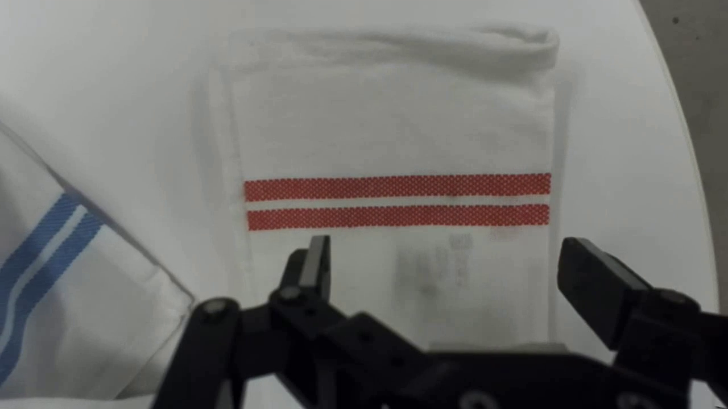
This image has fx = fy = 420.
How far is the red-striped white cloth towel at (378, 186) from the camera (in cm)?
21.3
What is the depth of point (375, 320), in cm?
9.9
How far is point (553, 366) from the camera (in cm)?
9.2
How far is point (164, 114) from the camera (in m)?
0.21
